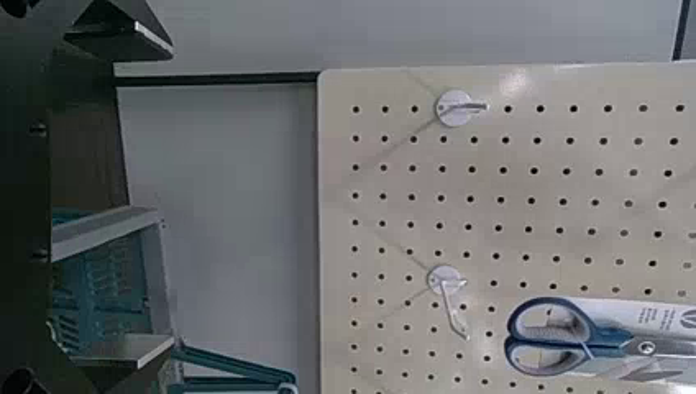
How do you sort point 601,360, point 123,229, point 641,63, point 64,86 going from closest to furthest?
point 123,229, point 601,360, point 641,63, point 64,86

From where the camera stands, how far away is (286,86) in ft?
1.282

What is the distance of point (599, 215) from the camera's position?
1.109 ft

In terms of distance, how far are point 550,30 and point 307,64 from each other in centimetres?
24.1

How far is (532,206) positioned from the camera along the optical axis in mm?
346

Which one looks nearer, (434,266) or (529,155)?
(529,155)

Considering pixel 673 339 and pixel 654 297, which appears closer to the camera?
pixel 673 339

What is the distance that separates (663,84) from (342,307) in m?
0.370

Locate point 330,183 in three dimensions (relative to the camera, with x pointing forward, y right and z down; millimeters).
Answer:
(373, -20, -19)

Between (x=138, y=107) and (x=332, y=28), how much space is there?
0.251 meters

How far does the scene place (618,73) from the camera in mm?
314

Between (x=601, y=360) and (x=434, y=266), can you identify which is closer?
(x=601, y=360)

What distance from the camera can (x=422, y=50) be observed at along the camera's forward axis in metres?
0.359

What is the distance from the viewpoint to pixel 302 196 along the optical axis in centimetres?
41.2

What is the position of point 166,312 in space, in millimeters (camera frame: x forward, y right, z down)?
(304, -157, 96)

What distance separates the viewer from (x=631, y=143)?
12.71 inches

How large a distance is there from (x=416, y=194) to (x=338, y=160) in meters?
0.086

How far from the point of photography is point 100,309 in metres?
0.314

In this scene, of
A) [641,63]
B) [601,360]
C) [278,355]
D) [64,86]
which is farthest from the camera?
[278,355]

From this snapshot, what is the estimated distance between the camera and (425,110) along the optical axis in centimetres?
34.5

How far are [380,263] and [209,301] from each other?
238mm

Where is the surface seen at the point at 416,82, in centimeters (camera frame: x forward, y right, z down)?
(34.2, 6.3, -11.4)

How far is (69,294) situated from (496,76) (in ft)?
1.432
